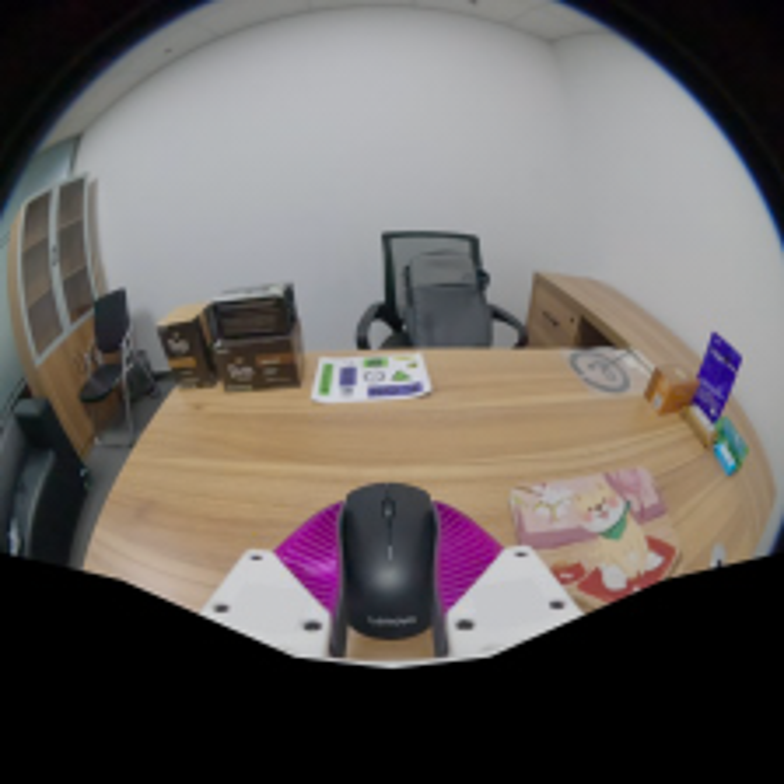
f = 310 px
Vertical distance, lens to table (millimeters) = 307
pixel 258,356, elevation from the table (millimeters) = 68
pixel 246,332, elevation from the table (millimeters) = 110
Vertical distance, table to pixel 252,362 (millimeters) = 58
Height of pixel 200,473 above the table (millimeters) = 0
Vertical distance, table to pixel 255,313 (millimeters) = 140
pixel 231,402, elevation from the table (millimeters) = 0
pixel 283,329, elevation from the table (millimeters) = 108
